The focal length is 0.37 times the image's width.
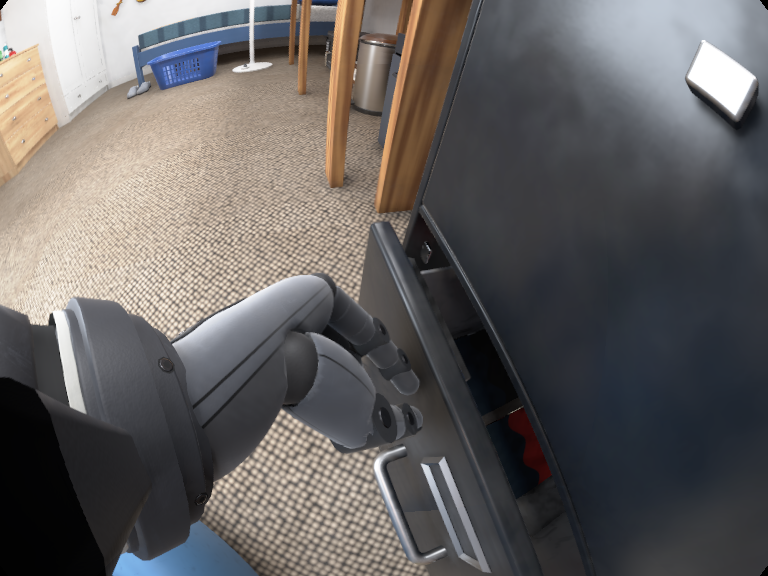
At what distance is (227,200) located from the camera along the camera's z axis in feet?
2.28

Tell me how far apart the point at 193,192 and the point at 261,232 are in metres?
0.32

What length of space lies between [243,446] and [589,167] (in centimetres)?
14.3

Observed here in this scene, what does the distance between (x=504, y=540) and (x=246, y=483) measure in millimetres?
417

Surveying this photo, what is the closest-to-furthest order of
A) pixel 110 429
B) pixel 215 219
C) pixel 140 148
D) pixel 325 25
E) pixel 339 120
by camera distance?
pixel 110 429, pixel 339 120, pixel 215 219, pixel 140 148, pixel 325 25

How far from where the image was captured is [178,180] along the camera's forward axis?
72.6cm

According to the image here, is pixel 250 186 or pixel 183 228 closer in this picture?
pixel 183 228

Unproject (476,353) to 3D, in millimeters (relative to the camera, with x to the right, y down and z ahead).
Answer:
(161, 114, 472)

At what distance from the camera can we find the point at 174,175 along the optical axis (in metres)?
0.74

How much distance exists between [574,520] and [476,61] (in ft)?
0.88

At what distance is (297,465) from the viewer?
15.10 inches

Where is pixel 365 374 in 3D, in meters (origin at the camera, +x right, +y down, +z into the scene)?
(-0.007, 0.031, 0.100)

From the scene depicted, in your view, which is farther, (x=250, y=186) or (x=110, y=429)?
(x=250, y=186)

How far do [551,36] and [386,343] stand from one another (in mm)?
178

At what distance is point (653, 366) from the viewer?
0.222ft

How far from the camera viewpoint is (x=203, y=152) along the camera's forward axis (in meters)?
0.83

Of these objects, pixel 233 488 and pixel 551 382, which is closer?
pixel 551 382

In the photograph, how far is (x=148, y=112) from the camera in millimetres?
1078

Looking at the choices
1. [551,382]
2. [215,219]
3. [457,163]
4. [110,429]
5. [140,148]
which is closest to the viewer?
[110,429]

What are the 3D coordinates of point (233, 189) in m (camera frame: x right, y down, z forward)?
(-0.442, -0.289, 0.725)

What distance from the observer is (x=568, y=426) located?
11.0 cm

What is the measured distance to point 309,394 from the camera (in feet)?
0.27

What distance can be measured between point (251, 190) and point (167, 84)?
187.3 cm
